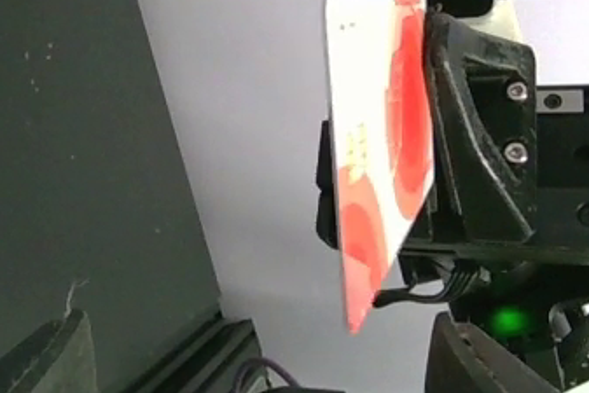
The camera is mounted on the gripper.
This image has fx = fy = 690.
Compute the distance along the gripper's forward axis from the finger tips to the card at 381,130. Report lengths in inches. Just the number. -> 1.8
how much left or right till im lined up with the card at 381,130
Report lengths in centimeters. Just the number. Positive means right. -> 2.3
